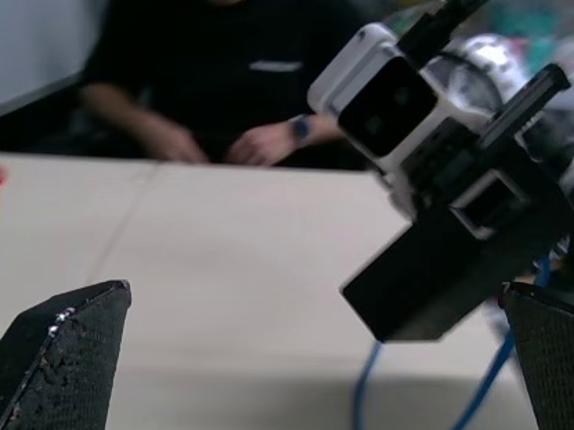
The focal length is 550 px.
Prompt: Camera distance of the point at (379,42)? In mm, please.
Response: 247

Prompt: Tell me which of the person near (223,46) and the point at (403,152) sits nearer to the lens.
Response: point at (403,152)

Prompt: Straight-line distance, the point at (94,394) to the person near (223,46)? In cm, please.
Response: 92

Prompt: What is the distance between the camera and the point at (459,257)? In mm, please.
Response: 224

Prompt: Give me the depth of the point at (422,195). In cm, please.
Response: 25

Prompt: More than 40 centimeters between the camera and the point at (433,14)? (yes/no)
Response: No

